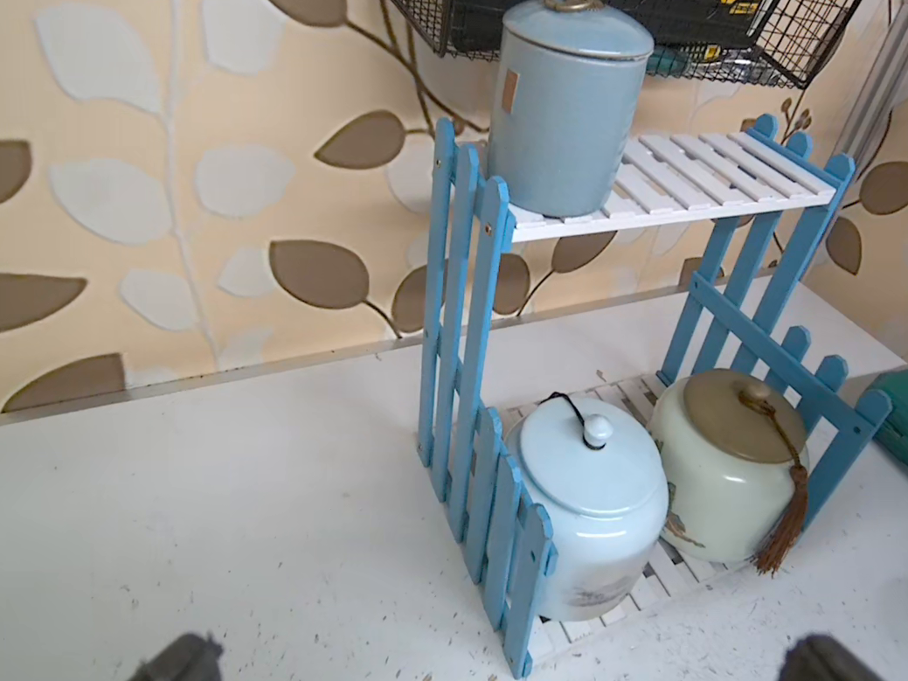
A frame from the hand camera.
Q: Would the brown tasselled lid at (734, 416) have to move leftward in the picture to reach its centre? Format: JSON
A: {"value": "yes"}
Q: For the brown tasselled lid at (734, 416) to stay on its side of the gripper but get farther away, must it move left or right in the camera's view? Format: JSON
A: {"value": "right"}
